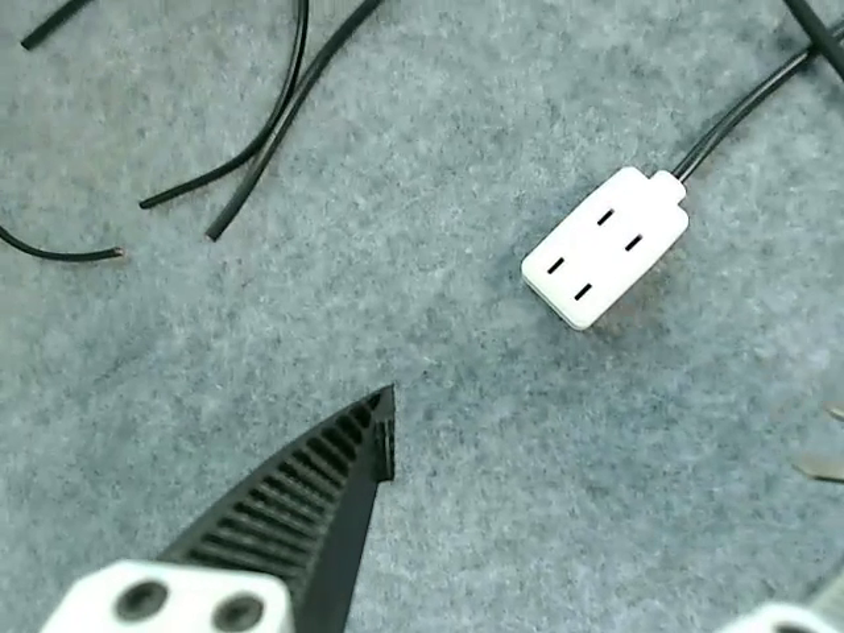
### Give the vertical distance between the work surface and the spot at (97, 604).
15.4 cm

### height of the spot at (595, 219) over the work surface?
1.9 cm

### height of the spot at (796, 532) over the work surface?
0.0 cm

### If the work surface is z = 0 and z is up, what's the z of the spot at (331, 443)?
10.7 cm

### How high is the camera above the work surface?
21.3 cm

